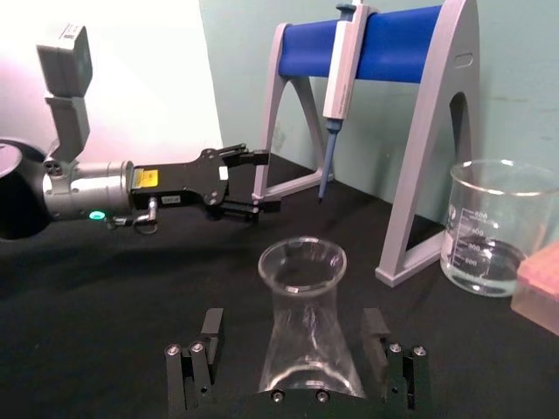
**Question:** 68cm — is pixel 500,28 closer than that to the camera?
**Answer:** yes

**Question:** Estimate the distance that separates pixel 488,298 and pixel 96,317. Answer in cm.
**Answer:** 40.7cm

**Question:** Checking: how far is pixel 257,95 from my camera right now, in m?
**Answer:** 0.813m

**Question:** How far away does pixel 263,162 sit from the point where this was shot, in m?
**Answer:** 0.399m

